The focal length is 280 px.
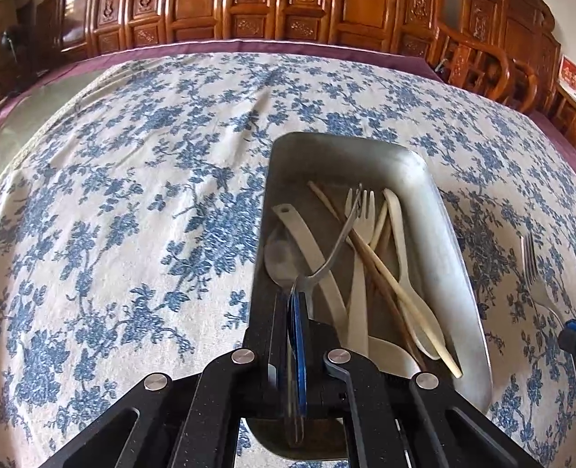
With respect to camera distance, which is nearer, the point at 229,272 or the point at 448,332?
the point at 448,332

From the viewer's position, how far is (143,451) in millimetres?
41

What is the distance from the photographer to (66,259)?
183 millimetres

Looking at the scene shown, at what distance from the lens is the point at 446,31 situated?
0.756 meters

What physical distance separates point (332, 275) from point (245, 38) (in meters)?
1.159

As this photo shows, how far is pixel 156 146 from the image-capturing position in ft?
0.902

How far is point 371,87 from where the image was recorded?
409 mm

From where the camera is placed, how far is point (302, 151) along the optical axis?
0.709 feet

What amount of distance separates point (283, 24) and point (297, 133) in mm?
1049

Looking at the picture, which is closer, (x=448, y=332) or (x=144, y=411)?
(x=144, y=411)

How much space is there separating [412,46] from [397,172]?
110.9cm

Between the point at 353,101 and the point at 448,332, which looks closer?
the point at 448,332

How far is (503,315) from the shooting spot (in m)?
0.178

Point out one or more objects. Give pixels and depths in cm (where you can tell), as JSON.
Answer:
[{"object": "blue floral cloth", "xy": [130, 216], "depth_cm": 21.6}, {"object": "metal spoon", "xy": [324, 269], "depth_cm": 16.8}, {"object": "grey metal tray", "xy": [455, 236]}]

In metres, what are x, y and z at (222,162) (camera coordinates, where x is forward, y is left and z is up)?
(0.260, 0.063, 0.069)

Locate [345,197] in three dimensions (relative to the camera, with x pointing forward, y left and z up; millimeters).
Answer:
(233, -48, 31)

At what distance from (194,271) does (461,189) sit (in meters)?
0.281

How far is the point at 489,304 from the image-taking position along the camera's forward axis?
18.4cm
